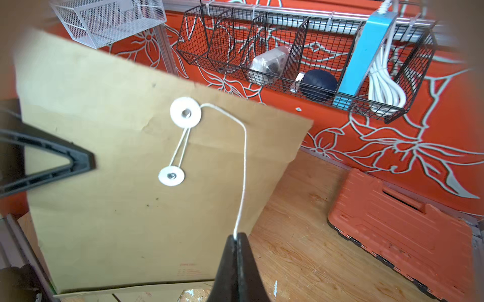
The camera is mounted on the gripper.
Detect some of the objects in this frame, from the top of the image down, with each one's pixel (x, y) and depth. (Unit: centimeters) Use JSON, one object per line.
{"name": "white wire basket", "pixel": [95, 24], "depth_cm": 44.9}
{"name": "blue power strip", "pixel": [374, 33], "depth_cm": 26.7}
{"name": "black wire basket", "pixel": [220, 39], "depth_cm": 58.7}
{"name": "clear plastic package", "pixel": [272, 62], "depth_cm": 42.9}
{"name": "white cable", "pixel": [382, 89], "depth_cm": 33.0}
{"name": "orange plastic tool case", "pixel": [431, 247], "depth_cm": 38.3}

